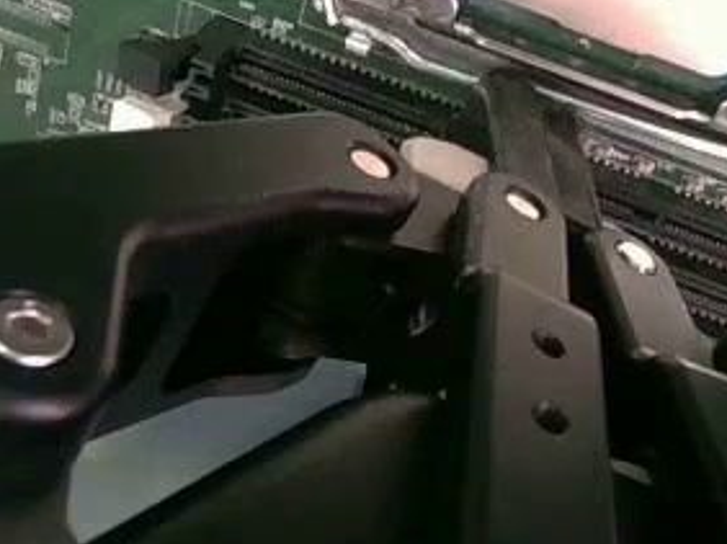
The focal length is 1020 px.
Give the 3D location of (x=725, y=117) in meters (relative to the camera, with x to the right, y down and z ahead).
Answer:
(0.052, -0.022, 0.142)

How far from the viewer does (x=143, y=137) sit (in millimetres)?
96

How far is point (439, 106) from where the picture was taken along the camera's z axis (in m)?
0.159

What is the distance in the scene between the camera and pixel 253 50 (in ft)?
0.520

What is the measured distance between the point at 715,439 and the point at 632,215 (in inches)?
2.95

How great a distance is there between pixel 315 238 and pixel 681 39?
6.5cm

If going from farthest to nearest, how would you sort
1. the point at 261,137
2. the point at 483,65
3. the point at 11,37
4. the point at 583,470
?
the point at 11,37 > the point at 483,65 > the point at 261,137 > the point at 583,470

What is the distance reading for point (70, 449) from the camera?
0.237ft

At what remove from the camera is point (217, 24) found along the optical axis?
16.0 centimetres

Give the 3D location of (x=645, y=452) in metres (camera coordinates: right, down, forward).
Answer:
(0.027, 0.017, 0.099)

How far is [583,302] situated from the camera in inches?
4.64

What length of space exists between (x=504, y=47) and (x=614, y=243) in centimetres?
3.6

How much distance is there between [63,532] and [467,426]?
0.030 m

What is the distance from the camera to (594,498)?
0.250 ft

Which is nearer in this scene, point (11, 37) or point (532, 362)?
point (532, 362)

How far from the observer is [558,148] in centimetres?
14.0

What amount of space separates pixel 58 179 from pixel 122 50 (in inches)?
2.69

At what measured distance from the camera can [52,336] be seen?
73mm

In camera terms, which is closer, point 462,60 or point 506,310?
point 506,310

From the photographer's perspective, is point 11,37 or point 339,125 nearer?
point 339,125

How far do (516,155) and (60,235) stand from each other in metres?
0.066

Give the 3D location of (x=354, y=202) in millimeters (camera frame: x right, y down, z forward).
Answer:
(-1, -7, 103)

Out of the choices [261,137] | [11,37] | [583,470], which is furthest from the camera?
[11,37]
